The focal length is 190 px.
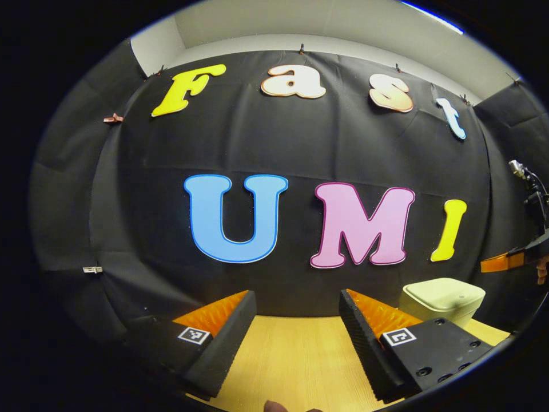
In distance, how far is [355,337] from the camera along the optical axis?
0.241 ft

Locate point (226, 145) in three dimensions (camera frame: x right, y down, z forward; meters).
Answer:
(-0.160, -0.223, 0.551)

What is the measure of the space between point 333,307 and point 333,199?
0.475 m

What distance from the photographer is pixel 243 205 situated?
545 mm

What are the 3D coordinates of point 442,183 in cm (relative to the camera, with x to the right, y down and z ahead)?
(65.8, -11.1, 49.0)

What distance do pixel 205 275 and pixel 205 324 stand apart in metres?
0.578

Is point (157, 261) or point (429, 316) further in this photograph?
point (157, 261)

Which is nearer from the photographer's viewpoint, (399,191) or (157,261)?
(399,191)

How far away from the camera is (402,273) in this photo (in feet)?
1.670

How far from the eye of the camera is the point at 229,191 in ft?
1.794

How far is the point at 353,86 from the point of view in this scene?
1.716 feet

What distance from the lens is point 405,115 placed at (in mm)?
501

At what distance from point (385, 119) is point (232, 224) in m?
0.677

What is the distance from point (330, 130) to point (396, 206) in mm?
360

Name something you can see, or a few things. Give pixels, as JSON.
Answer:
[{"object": "bin", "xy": [442, 297]}]

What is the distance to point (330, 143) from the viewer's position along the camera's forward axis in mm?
530

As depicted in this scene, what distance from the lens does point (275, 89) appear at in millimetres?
546

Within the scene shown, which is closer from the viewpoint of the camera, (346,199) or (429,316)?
(429,316)
